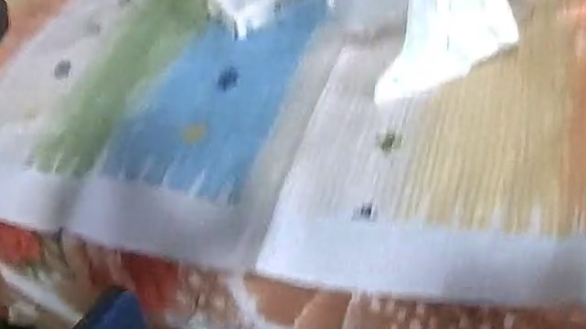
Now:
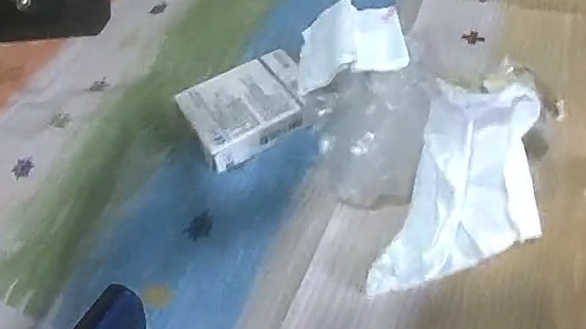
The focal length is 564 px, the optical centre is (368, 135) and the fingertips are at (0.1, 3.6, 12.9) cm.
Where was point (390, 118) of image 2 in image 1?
out of view
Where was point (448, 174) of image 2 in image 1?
[435, 0]
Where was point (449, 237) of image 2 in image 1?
[441, 48]
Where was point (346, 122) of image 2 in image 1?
out of view
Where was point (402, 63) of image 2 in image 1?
out of view
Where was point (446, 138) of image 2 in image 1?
out of view
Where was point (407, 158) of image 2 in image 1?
out of view
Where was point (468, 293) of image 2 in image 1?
[463, 90]
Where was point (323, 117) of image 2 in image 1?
out of view
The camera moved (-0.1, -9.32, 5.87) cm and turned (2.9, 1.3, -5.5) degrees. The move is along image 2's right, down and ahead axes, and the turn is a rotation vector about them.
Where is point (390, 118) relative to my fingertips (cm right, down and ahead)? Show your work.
In image 1: out of view, so can't triangulate
Estimated depth ~ 34.5 cm
Right of the camera = (x - centre x) * depth / focal length = (390 - 368) * 34.5 / 564 = 1.3 cm
Down from the camera = (y - centre y) * depth / focal length = (118 - 135) * 34.5 / 564 = -1.0 cm
Offset = (right, down, depth) - fingertips = (1.3, -1.0, 34.5) - (0.1, 3.6, 12.9) = (1.2, -4.6, 21.6) cm
If I closed now, would that point be between the fingertips? no
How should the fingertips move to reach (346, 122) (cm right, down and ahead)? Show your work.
In image 1: out of view, so can't triangulate
Estimated depth ~ 36.3 cm
Right of the camera = (x - centre x) * depth / focal length = (346 - 368) * 36.3 / 564 = -1.4 cm
Down from the camera = (y - centre y) * depth / focal length = (122 - 135) * 36.3 / 564 = -0.8 cm
Offset = (right, down, depth) - fingertips = (-1.4, -0.8, 36.3) - (0.1, 3.6, 12.9) = (-1.5, -4.4, 23.4) cm
If I closed now, would that point be between the fingertips? no
